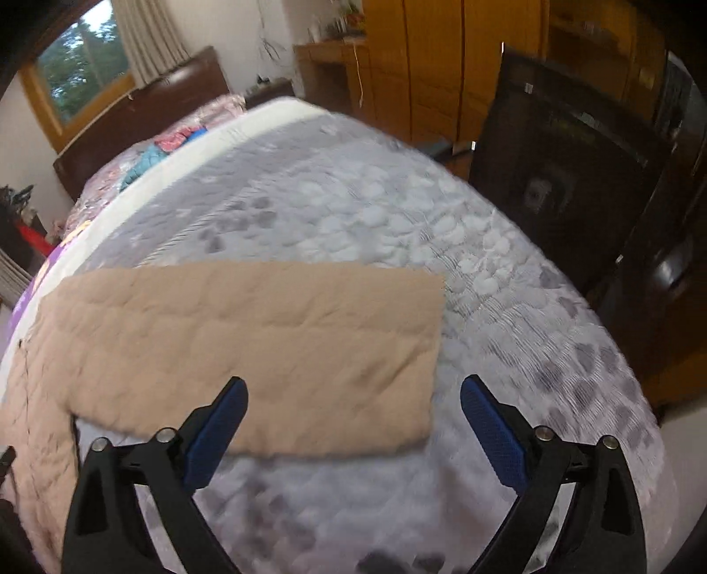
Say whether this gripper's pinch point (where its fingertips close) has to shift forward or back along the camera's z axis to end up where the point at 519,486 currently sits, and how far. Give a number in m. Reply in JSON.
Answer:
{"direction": "back", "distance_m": 0.075}

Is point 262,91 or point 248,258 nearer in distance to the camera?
point 248,258

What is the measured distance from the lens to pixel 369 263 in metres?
0.199

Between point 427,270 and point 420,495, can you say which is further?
point 427,270

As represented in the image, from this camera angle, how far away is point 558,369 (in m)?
0.145

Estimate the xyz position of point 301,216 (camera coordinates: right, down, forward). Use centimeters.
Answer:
(-4.7, -7.5, 23.1)

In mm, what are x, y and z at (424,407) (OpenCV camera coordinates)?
(40, 61, 142)

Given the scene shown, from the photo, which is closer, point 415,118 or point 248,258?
point 248,258

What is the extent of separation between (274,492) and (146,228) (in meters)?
0.339

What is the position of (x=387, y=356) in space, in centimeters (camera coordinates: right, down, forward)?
(1.9, 3.3, 15.4)

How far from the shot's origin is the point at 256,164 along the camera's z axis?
0.957 ft

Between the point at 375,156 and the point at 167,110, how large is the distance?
96.65 inches

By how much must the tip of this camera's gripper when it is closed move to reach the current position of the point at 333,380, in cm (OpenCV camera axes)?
(-1.3, 1.0, 2.3)

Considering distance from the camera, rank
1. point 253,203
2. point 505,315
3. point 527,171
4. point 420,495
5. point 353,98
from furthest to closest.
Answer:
point 353,98 → point 527,171 → point 253,203 → point 505,315 → point 420,495

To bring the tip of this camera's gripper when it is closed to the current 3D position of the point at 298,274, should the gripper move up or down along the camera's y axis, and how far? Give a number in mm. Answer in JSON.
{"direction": "up", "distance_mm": 55}

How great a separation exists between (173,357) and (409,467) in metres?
0.179

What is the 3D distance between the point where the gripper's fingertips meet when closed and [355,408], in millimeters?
29

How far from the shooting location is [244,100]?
5.258 feet

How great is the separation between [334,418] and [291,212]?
0.592ft

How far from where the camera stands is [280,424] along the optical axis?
14.5cm

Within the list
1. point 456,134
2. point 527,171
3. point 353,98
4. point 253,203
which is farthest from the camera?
point 353,98

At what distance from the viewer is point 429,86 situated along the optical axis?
1.004 m

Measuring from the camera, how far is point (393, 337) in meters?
0.159

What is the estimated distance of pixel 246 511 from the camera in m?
0.124

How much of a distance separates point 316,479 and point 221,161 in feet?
1.281

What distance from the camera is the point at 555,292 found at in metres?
0.171

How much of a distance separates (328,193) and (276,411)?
0.637 ft
